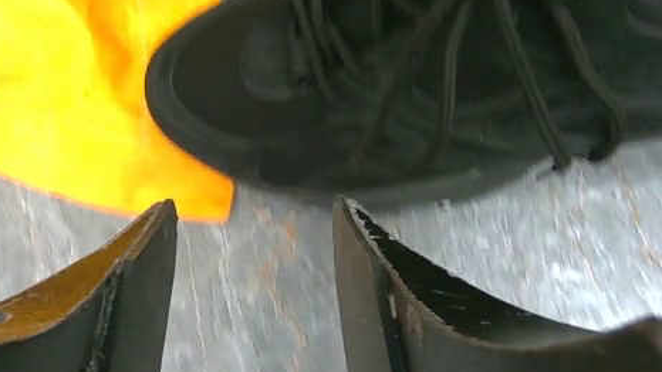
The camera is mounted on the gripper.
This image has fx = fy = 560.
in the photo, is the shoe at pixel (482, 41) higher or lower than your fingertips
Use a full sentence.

In the photo, the shoe at pixel (482, 41) appears higher than the fingertips.

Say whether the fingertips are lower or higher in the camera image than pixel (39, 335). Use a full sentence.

The fingertips are higher in the camera image.

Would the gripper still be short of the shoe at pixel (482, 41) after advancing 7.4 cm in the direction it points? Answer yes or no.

No.

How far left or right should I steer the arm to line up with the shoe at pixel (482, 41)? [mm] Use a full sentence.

Lining my fingers up with the shoe at pixel (482, 41) takes a sideways move of 62 mm right.

